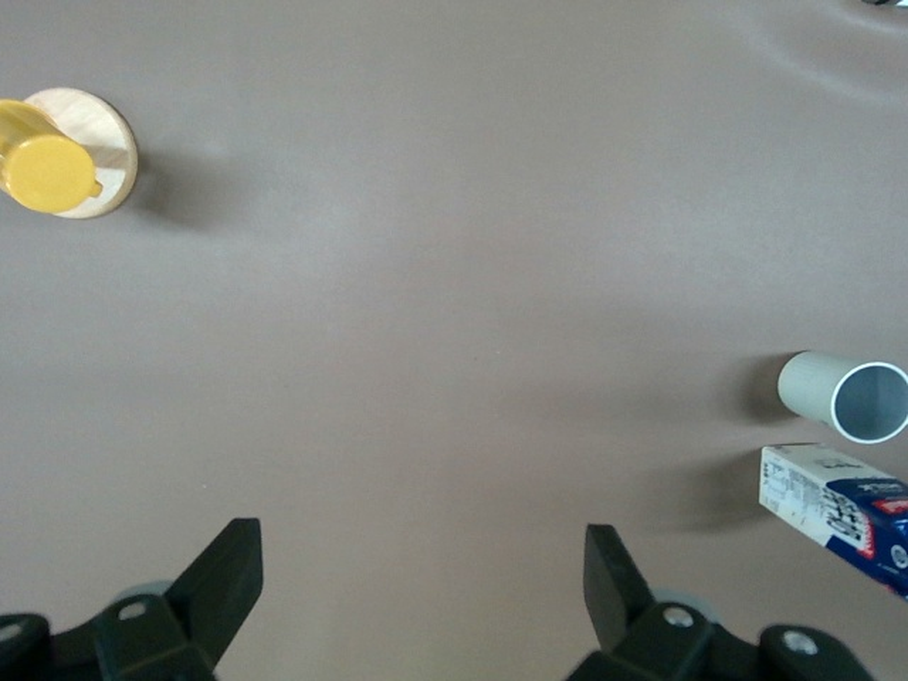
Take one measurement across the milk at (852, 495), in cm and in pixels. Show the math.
True span: about 9.6 cm
Edge pixels: (820, 546), (871, 467)
Span in pixels = sqrt((871 - 820)^2 + (546 - 467)^2) = 94 px
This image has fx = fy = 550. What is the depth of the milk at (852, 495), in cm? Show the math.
Depth = focal length * true span / span in pixels = 550 * 9.6 / 94 = 56.2 cm
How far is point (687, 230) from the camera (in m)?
0.604
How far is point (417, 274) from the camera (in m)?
0.604
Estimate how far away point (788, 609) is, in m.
0.674
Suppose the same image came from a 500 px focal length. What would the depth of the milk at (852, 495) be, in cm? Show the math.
Depth = focal length * true span / span in pixels = 500 * 9.6 / 94 = 51.1 cm
